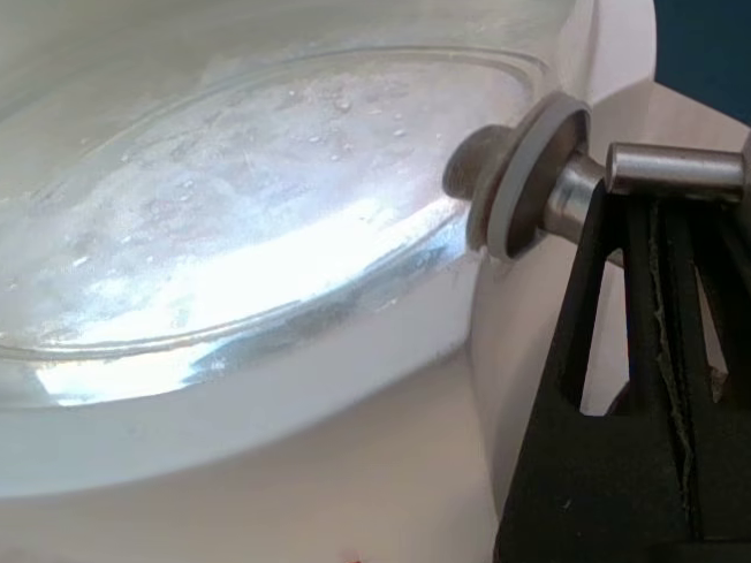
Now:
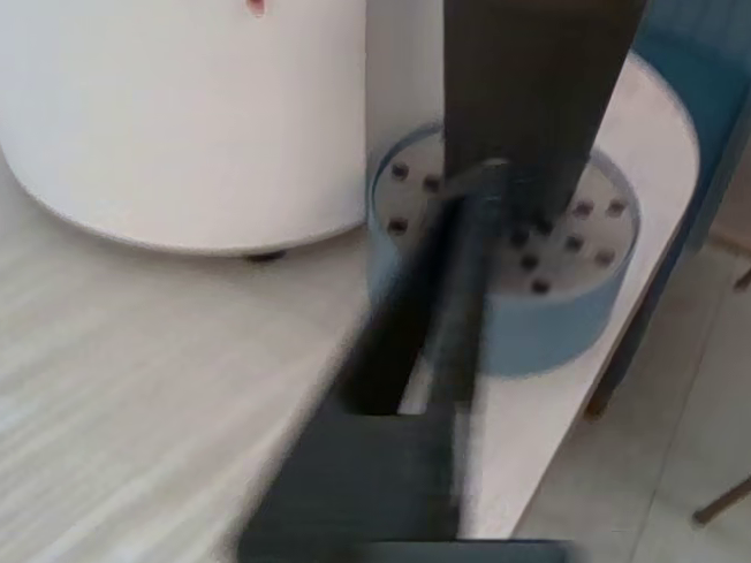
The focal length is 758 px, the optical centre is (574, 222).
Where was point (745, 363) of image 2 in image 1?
out of view
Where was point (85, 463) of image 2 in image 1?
out of view
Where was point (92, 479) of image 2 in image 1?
out of view
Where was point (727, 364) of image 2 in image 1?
out of view
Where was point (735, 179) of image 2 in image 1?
out of view
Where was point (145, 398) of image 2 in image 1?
out of view
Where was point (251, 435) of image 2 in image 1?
out of view
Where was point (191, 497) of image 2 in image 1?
out of view
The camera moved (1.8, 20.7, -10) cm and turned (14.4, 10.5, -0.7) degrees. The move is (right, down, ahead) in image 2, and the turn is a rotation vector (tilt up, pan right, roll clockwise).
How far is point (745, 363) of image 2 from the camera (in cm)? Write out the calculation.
Same point in image 1: out of view, so can't triangulate
Estimated depth ≈ 136.6 cm
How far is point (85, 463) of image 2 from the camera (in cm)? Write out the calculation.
Same point in image 1: out of view, so can't triangulate
Estimated depth ≈ 26.7 cm
